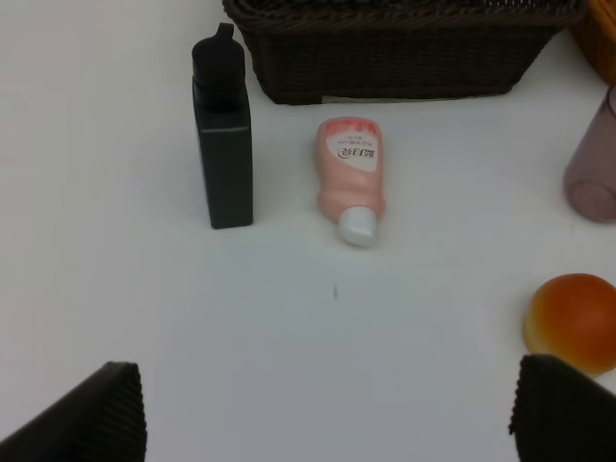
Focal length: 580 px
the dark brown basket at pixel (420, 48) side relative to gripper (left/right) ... Right
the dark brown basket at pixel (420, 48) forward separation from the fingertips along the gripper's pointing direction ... 405 mm
